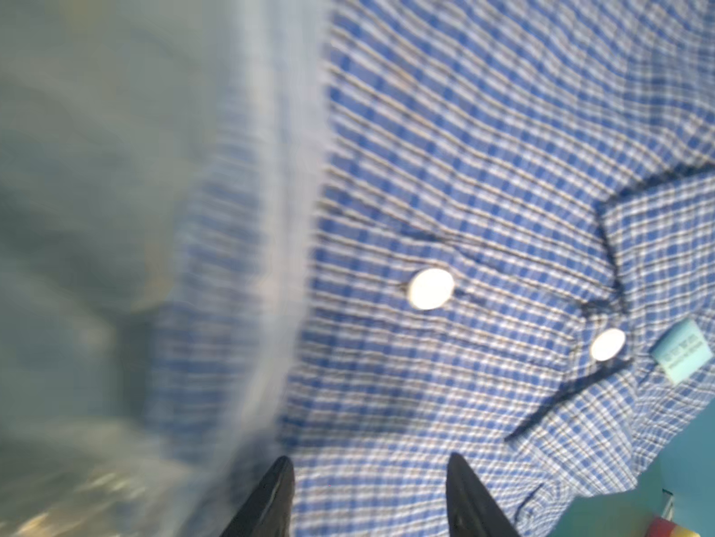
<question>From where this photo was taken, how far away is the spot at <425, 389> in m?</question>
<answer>0.107</answer>
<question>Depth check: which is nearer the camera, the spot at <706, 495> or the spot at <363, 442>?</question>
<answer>spot at <363, 442></answer>
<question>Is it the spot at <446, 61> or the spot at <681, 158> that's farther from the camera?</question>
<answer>spot at <681, 158></answer>
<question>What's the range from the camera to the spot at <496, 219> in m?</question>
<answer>0.093</answer>
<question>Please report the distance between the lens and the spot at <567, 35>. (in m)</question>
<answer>0.084</answer>
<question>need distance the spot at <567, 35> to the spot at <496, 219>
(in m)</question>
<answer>0.052</answer>
